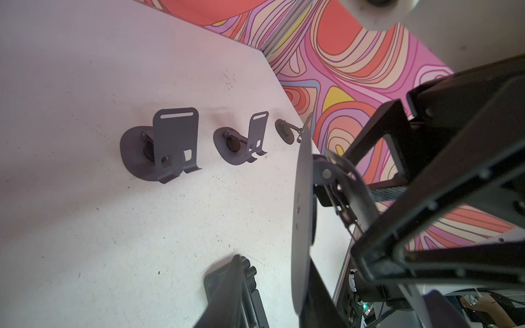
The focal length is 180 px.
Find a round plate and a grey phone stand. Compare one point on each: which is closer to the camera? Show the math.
Round plate: at (285, 132), depth ≈ 56.0 cm
Grey phone stand: at (157, 163), depth ≈ 21.7 cm
Depths: 21.7 < 56.0
Closer: grey phone stand
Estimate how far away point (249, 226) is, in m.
0.33
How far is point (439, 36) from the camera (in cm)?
9.5
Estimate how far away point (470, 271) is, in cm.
6.6
